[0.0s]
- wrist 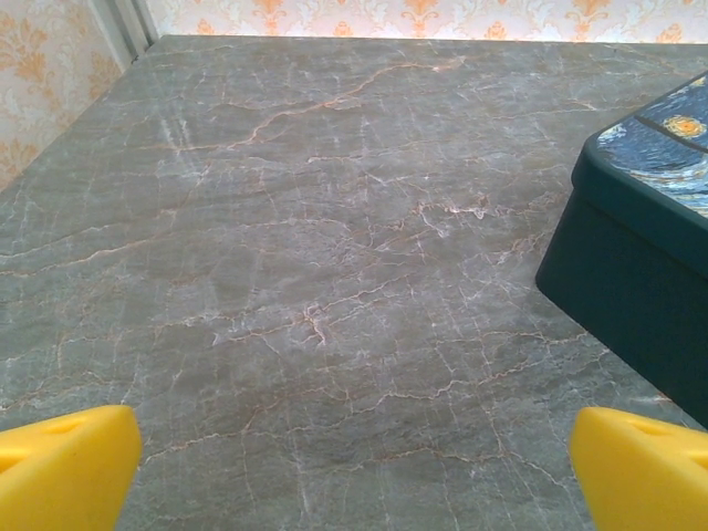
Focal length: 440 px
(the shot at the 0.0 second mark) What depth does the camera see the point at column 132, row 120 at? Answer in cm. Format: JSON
{"value_cm": 32.4}
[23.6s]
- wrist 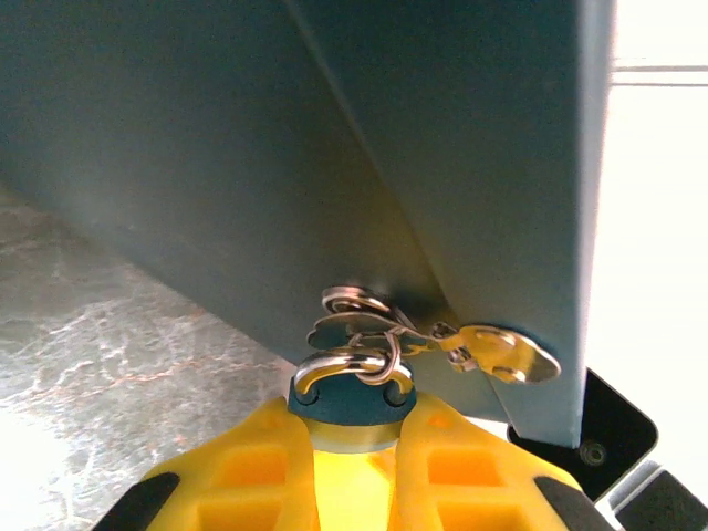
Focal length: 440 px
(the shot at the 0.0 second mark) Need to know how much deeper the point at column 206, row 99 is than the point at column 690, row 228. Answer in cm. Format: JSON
{"value_cm": 21.0}
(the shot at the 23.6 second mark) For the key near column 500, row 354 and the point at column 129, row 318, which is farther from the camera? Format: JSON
{"value": "point at column 129, row 318"}
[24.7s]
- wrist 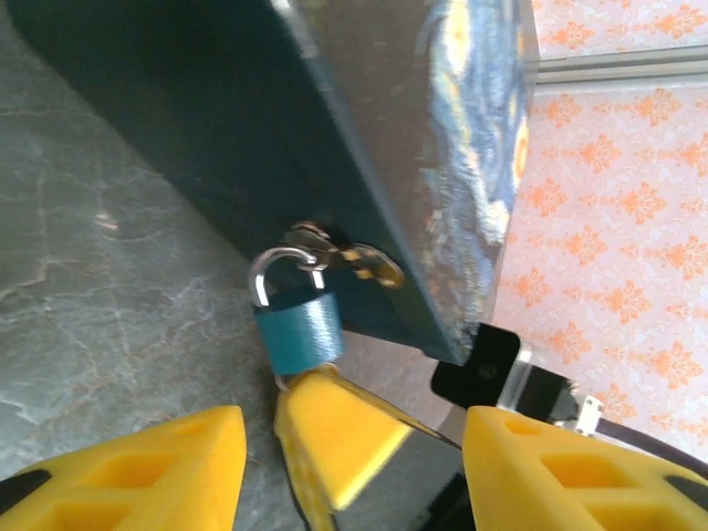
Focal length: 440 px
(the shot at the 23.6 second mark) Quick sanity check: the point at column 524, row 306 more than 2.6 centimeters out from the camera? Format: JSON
{"value": true}
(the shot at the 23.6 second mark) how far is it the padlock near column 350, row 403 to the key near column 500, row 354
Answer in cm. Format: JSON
{"value_cm": 3.1}
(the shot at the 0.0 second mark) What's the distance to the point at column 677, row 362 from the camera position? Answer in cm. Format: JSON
{"value_cm": 15.5}
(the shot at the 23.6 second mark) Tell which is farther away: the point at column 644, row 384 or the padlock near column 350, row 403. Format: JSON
{"value": "point at column 644, row 384"}
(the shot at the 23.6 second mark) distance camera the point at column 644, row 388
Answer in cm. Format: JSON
{"value_cm": 52.2}
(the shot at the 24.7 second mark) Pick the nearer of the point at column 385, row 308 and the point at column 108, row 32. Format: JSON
{"value": "point at column 108, row 32"}
